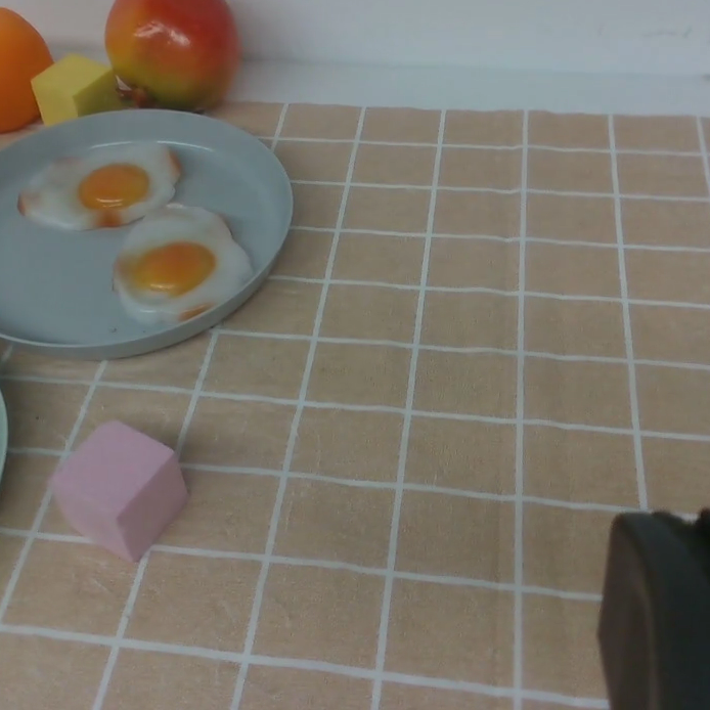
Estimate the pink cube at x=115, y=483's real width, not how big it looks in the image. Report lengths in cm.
4.6 centimeters
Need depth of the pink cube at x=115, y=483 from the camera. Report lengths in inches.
13.7 inches
